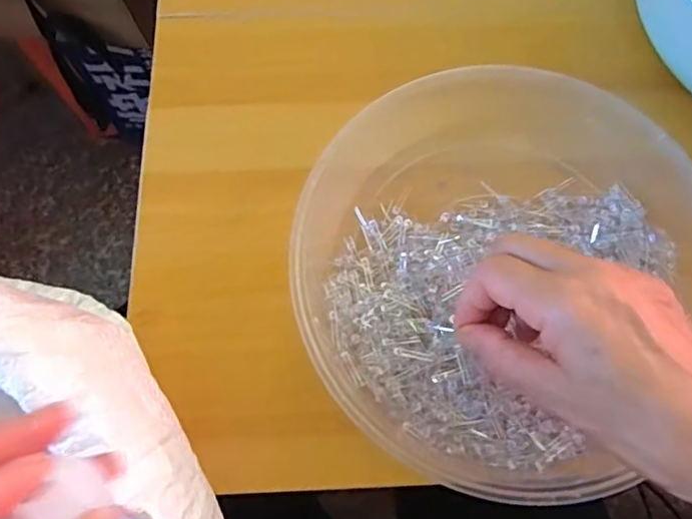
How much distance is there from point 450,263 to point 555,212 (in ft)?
0.249

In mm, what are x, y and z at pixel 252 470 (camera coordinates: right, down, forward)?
(-47, 107, 303)

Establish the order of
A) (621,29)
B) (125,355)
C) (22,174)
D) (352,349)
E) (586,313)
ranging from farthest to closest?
(22,174) > (621,29) > (352,349) > (125,355) > (586,313)

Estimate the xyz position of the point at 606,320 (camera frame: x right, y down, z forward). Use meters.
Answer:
(0.101, 0.023, 0.221)

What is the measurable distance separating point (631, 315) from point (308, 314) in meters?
0.147

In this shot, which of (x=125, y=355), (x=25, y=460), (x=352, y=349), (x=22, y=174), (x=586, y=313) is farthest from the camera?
(x=22, y=174)

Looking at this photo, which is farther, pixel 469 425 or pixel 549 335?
pixel 469 425

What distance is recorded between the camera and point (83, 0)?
548 millimetres

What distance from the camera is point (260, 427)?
1.026ft

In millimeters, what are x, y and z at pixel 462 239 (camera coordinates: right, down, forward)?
(68, -12, 329)

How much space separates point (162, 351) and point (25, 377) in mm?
99

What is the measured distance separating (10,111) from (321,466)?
2.918ft

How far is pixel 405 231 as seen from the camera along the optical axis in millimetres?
335

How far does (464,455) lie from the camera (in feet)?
0.966

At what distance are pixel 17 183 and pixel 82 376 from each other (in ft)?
2.675

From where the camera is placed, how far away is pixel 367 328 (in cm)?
31.4

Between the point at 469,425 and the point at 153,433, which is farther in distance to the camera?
the point at 469,425

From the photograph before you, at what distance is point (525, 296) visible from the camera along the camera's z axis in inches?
9.56

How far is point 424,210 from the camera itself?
36.6 cm

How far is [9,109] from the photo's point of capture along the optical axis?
931 mm

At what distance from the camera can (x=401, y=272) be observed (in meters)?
0.323

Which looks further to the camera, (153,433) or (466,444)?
(466,444)

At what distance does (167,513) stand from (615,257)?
0.262 m
